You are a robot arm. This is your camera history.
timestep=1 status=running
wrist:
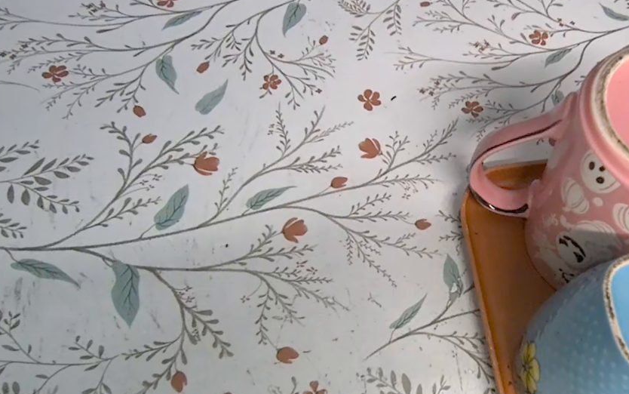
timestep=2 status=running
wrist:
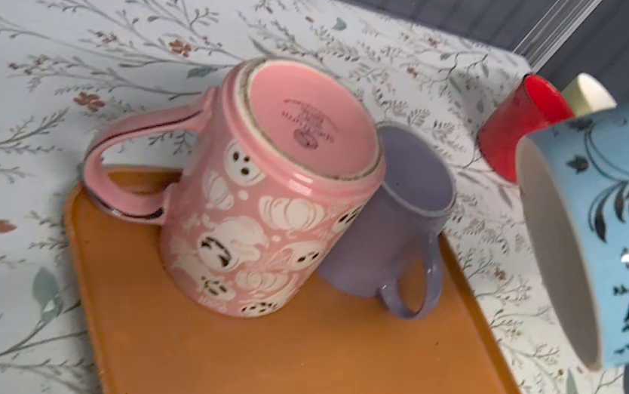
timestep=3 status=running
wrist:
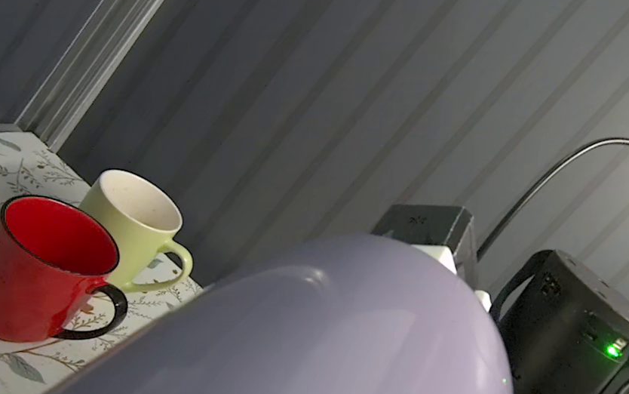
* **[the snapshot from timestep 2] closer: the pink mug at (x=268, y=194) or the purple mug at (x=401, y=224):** The pink mug.
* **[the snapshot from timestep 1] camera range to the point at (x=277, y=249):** 32.7 cm.
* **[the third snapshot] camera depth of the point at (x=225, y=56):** 72.8 cm.
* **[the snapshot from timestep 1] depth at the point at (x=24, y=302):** 33.3 cm.
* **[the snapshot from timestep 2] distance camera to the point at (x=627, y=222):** 12.5 cm.
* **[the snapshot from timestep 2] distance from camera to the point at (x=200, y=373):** 29.0 cm.
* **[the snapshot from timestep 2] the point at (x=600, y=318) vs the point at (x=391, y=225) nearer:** The point at (x=600, y=318).
